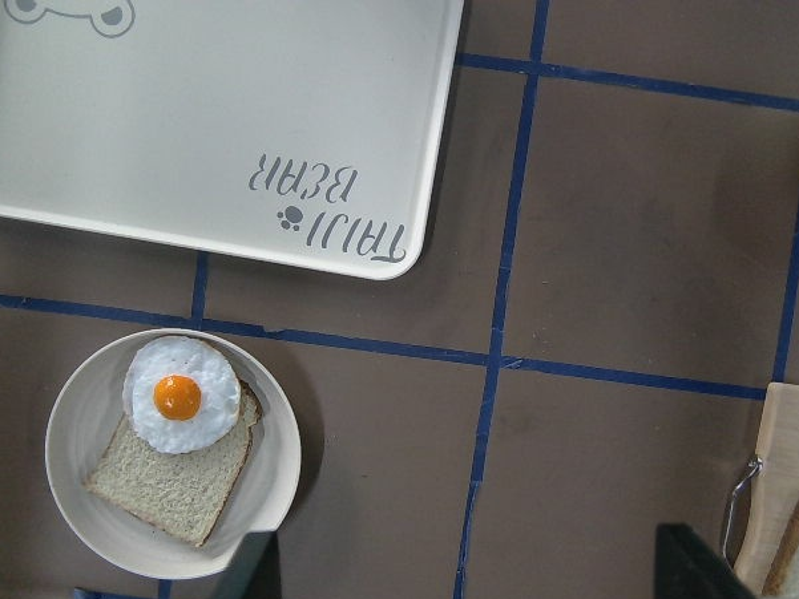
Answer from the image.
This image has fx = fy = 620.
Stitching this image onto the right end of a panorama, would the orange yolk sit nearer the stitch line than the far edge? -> Yes
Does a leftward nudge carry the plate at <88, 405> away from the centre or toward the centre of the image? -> Away from the centre
